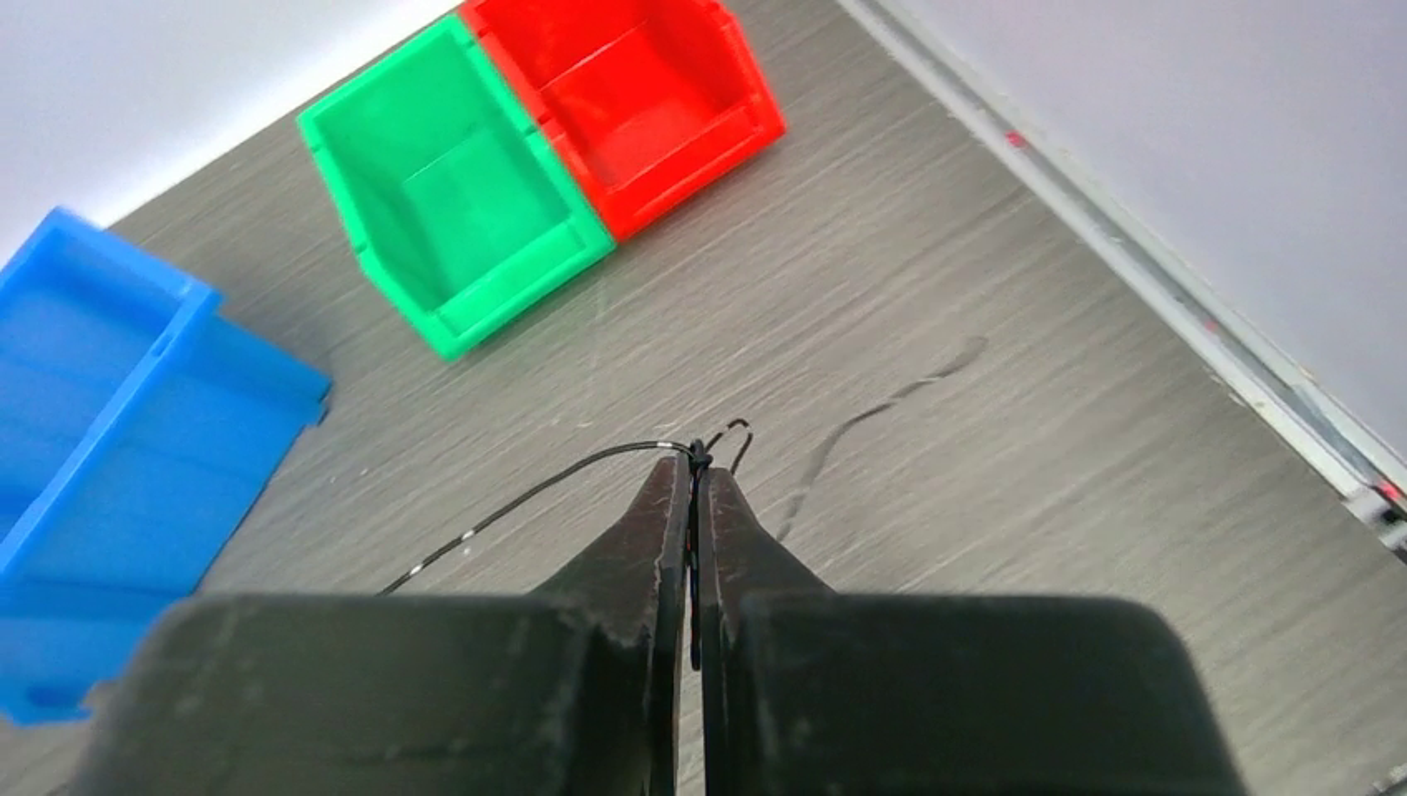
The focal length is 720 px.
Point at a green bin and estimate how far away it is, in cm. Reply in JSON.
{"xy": [472, 223], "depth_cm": 47.7}
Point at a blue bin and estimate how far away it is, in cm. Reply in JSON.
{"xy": [158, 407], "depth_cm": 36.3}
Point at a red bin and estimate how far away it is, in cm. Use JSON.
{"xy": [632, 70], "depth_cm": 49.4}
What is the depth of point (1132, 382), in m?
0.350
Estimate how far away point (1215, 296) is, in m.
0.354
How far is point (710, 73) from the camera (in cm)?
45.3
